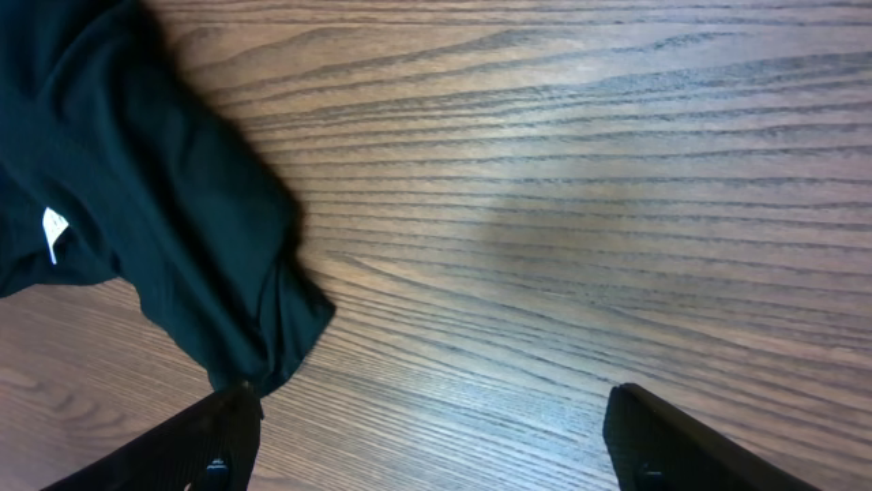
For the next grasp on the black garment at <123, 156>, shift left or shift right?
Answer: Left
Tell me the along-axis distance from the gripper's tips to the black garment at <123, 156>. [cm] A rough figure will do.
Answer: 17 centimetres
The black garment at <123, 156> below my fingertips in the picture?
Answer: No
